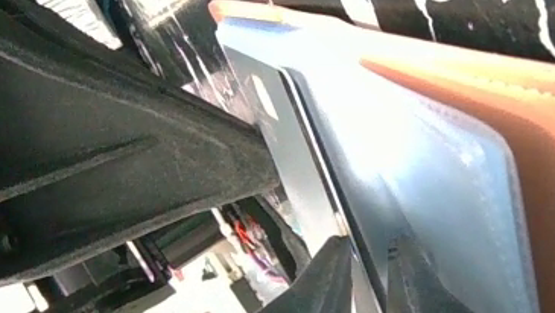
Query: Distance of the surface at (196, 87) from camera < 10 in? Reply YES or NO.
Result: NO.
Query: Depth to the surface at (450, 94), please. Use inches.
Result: 3.5 in.
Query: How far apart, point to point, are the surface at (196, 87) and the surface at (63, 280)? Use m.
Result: 0.168 m.
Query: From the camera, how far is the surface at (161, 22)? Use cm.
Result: 31.4 cm.
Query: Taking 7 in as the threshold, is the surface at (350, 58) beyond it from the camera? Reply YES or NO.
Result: NO.
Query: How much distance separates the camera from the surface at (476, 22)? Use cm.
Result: 8.3 cm.
